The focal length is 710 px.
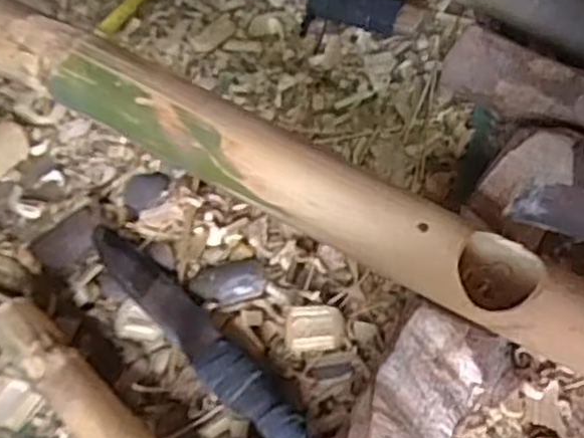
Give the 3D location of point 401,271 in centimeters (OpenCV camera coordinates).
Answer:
(7.8, 3.7, 50.0)

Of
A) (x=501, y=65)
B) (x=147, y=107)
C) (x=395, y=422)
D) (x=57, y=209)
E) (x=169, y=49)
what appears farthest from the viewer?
(x=169, y=49)

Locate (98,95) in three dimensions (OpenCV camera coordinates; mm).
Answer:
(-145, -93, 549)

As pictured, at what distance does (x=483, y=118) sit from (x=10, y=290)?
439 mm

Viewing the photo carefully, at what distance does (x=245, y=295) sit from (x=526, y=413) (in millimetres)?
236

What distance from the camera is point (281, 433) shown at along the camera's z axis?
51.5 cm

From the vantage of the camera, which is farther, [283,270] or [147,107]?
[283,270]

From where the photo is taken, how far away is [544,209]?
0.420 metres

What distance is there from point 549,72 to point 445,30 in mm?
152

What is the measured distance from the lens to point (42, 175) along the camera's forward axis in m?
0.687

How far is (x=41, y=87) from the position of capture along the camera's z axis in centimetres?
57.6

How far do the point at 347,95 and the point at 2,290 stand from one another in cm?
34.6

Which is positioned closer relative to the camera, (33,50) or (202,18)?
(33,50)

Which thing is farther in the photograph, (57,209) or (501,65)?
(57,209)

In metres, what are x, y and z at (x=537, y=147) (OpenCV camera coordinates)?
(0.198, -0.058, 0.553)

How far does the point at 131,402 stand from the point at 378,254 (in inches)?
8.67

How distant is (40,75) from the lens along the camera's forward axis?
0.565m

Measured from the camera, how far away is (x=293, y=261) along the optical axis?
0.596 meters

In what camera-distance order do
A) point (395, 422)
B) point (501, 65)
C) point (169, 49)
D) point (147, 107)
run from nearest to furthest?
point (395, 422), point (147, 107), point (501, 65), point (169, 49)

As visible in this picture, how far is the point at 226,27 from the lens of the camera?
73.7 centimetres

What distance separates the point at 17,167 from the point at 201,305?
243mm

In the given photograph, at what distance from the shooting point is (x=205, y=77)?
709 mm

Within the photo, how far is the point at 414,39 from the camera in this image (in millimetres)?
684
